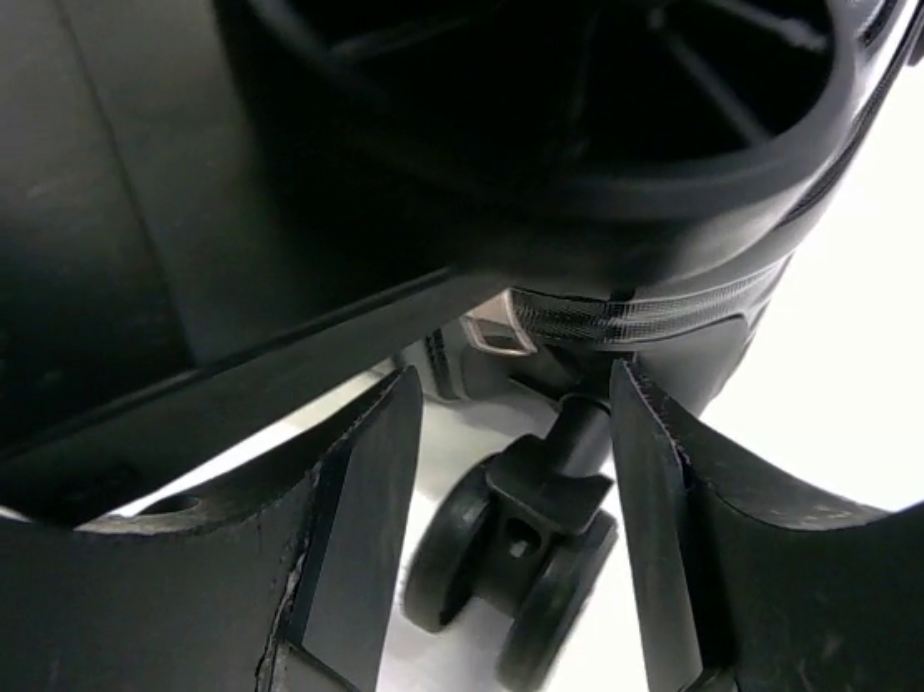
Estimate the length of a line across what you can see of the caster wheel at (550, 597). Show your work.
Physical span ≈ 1.4 cm
Opposite edges: (531, 588), (580, 612)
Span in the image = √((580 - 531)² + (612 - 588)²) = 55 px
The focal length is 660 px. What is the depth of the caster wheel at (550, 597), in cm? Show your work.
Distance from the camera = focal length · physical span / span in the image = 660 · 1.4 / 55 = 16.8 cm
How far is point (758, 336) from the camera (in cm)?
25.9
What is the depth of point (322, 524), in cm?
8.1
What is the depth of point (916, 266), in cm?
28.0
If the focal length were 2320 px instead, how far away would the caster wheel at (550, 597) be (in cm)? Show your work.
Distance from the camera = focal length · physical span / span in the image = 2320 · 1.4 / 55 = 59.1 cm
